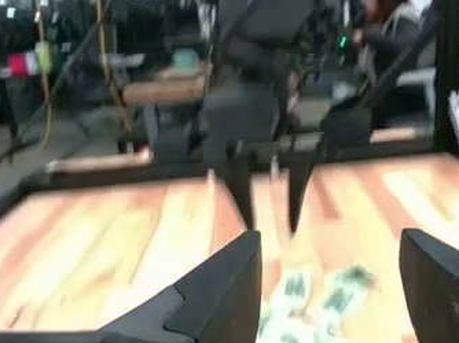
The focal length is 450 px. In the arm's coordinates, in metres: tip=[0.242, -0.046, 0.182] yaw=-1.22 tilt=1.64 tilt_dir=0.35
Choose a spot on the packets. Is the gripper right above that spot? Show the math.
Packets: pixel (312, 339)
Spot straight below the gripper: below the picture
Gap right in the picture ≈ -0.007 m
Gap up in the picture ≈ 0.206 m
Picture right, in the arm's axes = (cos(yaw), sin(yaw)) = (cos(-1.22), sin(-1.22)) = (0.344, -0.939)
Picture up, in the arm's axes = (-sin(yaw), cos(yaw)) = (0.939, 0.344)
Move = gap right · picture right + gap up · picture up = -0.007 · (0.344, -0.939) + 0.206 · (0.939, 0.344) = (0.191, 0.077) m
New position = tip + move = (0.242, -0.046) + (0.191, 0.077) = (0.433, 0.031) m
Length of the move = √(0.191² + 0.077²) = 0.206 m
Lined up (within 0.02 m)? 0.206 ≥ 0.02, so no
